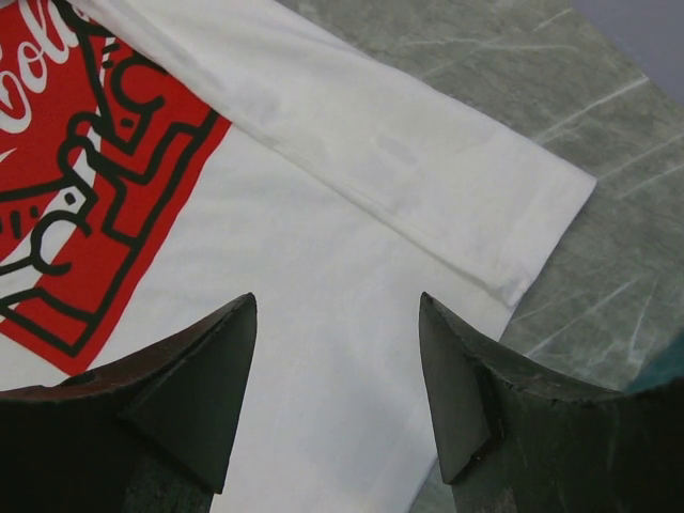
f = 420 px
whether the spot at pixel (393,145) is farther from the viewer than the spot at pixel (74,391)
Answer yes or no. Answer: Yes
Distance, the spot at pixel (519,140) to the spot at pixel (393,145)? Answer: 7.8cm
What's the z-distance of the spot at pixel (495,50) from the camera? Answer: 27.9cm
